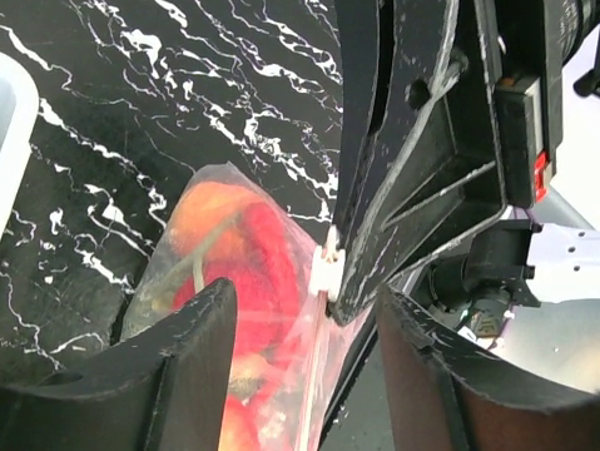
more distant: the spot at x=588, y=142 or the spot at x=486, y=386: the spot at x=588, y=142
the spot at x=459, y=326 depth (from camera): 57.6 cm
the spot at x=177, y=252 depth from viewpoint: 45.3 cm
